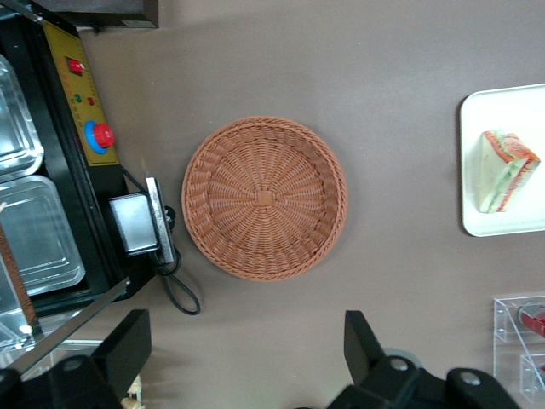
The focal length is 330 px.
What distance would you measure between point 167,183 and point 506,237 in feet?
2.163

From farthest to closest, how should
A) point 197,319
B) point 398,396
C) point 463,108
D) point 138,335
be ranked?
point 197,319, point 463,108, point 138,335, point 398,396

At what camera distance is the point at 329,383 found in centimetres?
69.8

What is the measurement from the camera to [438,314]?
660 mm

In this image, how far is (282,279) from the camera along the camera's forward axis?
1.980 feet

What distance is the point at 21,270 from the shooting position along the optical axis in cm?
56.4

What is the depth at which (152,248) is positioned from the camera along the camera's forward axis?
1.982 ft

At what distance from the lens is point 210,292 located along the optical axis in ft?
2.215

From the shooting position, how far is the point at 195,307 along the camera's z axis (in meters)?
0.683

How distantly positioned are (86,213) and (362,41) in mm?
547

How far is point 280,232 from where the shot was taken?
2.064 feet

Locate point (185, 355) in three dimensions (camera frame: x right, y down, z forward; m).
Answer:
(-0.192, 0.314, 0.704)

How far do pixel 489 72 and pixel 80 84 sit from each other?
705 mm

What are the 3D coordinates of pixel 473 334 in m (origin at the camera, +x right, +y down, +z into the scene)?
(0.401, 0.254, 0.664)

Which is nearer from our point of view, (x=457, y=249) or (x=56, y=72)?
(x=56, y=72)

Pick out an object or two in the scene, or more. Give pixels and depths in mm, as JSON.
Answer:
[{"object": "sandwich", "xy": [504, 170], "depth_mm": 522}, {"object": "cream tray", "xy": [502, 111], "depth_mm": 586}, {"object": "round reddish-brown wicker basket", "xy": [264, 198], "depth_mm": 615}, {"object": "red button", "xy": [100, 136], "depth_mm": 546}]

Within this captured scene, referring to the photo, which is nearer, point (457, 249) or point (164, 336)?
point (457, 249)

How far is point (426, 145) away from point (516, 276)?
1.037 ft
